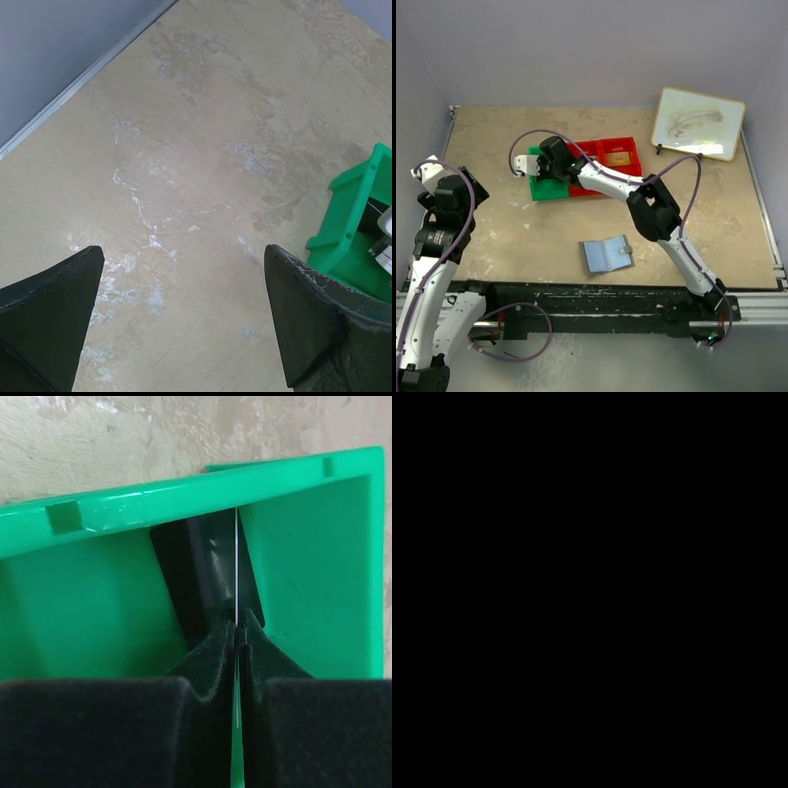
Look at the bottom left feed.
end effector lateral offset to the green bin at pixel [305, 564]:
right by 35 millimetres
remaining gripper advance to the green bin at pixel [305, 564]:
37 millimetres
